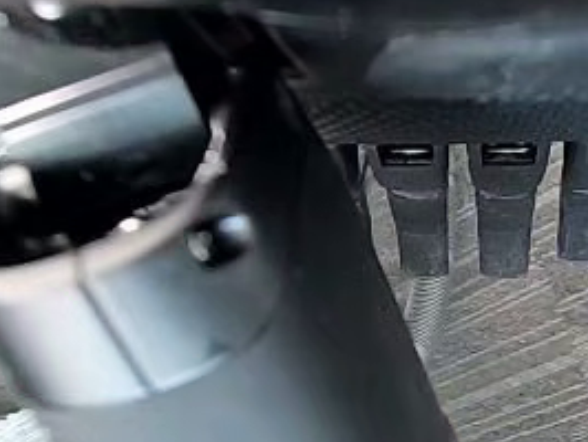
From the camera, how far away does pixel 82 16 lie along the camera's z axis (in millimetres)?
61

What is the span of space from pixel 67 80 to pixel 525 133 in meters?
0.062

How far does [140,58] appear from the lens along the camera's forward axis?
6.1 cm

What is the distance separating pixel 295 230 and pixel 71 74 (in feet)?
0.069

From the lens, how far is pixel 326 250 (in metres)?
0.063

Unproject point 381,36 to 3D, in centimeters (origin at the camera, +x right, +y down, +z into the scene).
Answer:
(0.7, -1.5, 5.8)

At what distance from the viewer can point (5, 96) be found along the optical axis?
6.4 cm

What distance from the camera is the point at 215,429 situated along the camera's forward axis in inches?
2.18

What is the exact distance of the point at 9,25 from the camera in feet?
0.205

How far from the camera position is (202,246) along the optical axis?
0.177ft

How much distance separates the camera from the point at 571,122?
9.1 cm

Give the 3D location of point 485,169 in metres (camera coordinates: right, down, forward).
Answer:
(0.039, -0.011, 0.137)

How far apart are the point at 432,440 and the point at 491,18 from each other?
42mm

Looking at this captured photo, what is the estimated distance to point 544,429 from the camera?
2.203ft

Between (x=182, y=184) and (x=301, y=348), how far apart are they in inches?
0.68

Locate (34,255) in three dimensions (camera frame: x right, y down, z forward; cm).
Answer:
(-2.0, 0.3, 5.9)
